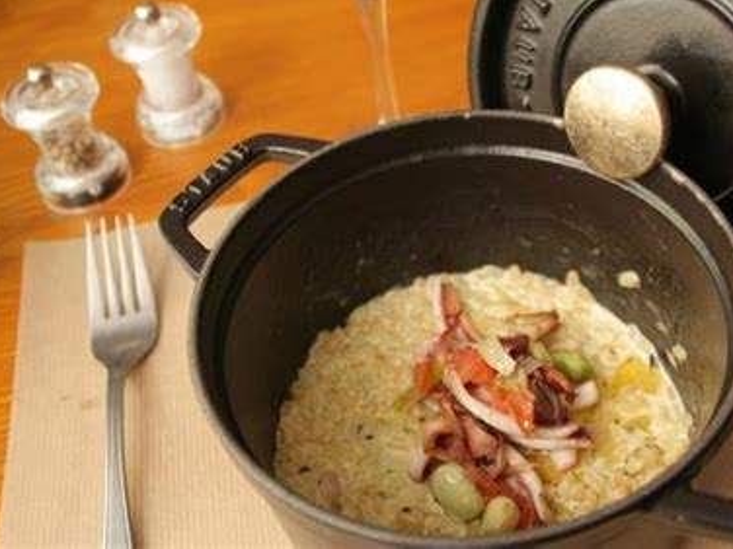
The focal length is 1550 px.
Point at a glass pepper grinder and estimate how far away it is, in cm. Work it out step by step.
Pixel: (65, 135)
Opposite edges: (34, 65), (94, 203)
Apparent size = √((94 − 34)² + (203 − 65)²) = 150 px
True size ≈ 6.6 cm
Depth = focal length × true size / apparent size = 1550 × 6.6 / 150 = 68.2 cm
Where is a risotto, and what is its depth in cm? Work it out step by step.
Pixel: (478, 407)
Opposite edges: (279, 423), (677, 392)
Apparent size = √((677 − 279)² + (423 − 392)²) = 399 px
True size ≈ 14.5 cm
Depth = focal length × true size / apparent size = 1550 × 14.5 / 399 = 56.3 cm
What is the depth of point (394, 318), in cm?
61.2
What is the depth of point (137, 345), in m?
0.612
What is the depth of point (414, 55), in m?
0.736
